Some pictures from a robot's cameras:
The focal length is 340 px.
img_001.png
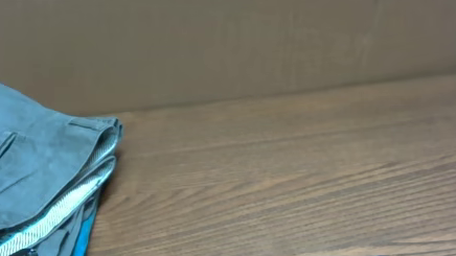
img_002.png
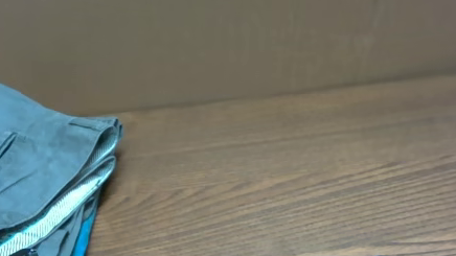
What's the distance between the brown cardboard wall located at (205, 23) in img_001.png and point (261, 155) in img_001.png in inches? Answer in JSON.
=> {"result_in": 9.4}
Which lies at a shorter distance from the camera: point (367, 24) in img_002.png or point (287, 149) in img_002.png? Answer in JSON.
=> {"result": "point (287, 149) in img_002.png"}
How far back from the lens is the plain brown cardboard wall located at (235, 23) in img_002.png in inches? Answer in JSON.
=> {"result_in": 22.1}
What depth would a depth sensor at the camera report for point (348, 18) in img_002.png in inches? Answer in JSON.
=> {"result_in": 23.4}
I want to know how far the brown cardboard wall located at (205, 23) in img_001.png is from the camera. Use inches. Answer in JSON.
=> {"result_in": 21.8}
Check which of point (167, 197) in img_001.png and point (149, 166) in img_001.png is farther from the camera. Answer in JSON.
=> {"result": "point (149, 166) in img_001.png"}
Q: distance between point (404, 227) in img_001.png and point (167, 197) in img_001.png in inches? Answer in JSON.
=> {"result_in": 9.7}
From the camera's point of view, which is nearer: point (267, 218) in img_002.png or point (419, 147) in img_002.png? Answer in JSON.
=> {"result": "point (267, 218) in img_002.png"}
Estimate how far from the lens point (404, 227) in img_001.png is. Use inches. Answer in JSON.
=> {"result_in": 13.1}
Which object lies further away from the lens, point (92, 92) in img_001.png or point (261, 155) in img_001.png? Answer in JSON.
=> {"result": "point (92, 92) in img_001.png"}
